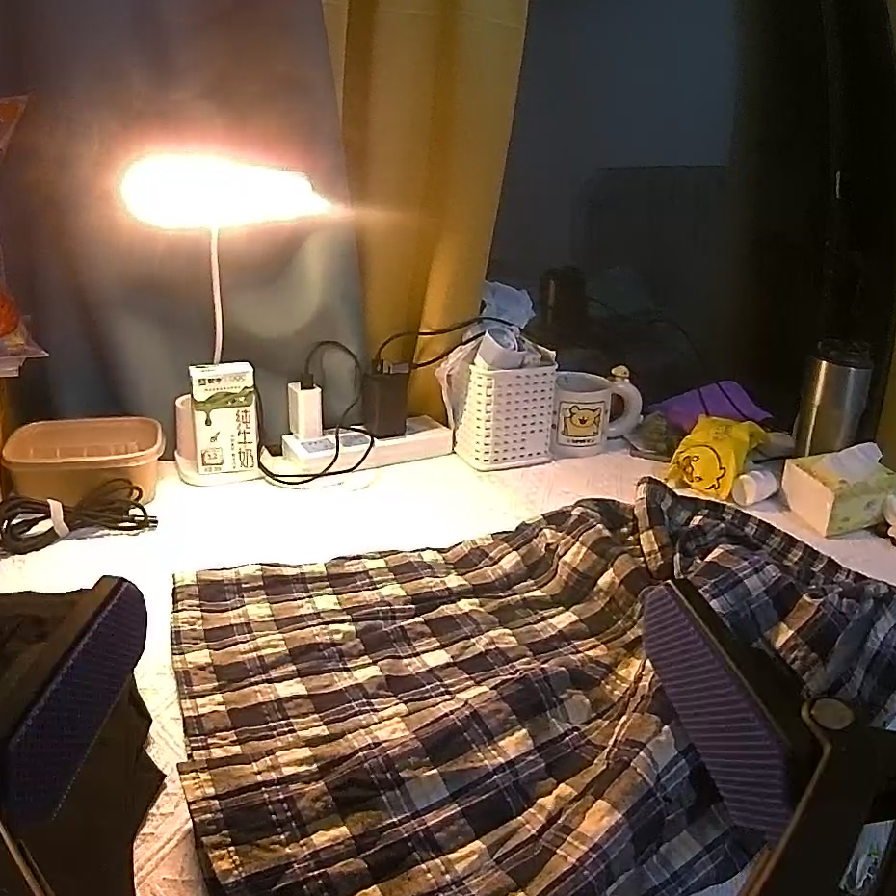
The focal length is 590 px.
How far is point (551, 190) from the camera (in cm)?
83.1
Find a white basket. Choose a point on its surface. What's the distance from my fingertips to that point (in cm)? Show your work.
Where the fingertips would meet: at (394, 567), depth ≈ 13.1 cm
White basket: at (505, 427), depth ≈ 63.3 cm
Ahead = object depth - fingertip depth = 63.3 - 13.1 = 50.2 cm
Right of the fingertips ≈ 11.9 cm
Down from the fingertips ≈ -1.9 cm
Straight-line distance = √(ahead² + right² + down²) = √(50.2² + 11.9² + (-1.9)²) = 51.6 cm
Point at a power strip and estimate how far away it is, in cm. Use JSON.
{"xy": [425, 440], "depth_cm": 67.2}
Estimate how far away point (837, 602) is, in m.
0.269
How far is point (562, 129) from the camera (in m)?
0.838
